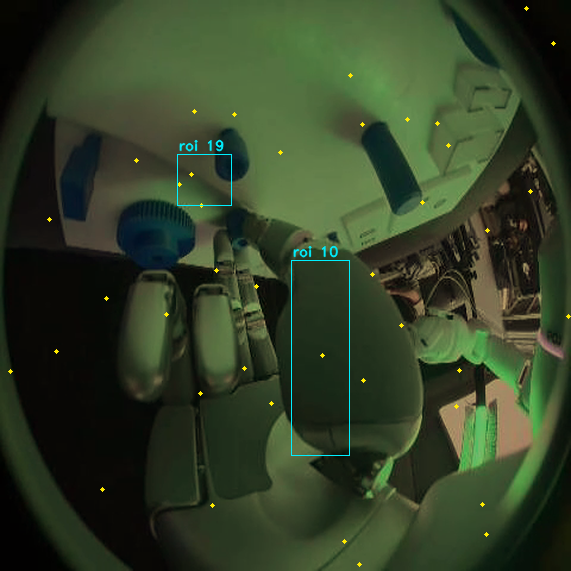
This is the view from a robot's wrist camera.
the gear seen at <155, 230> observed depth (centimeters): 8.5
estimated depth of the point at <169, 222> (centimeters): 8.6
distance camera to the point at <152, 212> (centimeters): 7.7
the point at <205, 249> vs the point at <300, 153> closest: point at <300, 153>
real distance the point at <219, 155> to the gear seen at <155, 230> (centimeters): 7.2
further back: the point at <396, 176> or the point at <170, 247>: point at <170, 247>
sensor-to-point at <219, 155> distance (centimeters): 4.7
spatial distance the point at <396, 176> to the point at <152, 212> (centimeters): 13.4
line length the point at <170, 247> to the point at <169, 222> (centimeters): 1.6
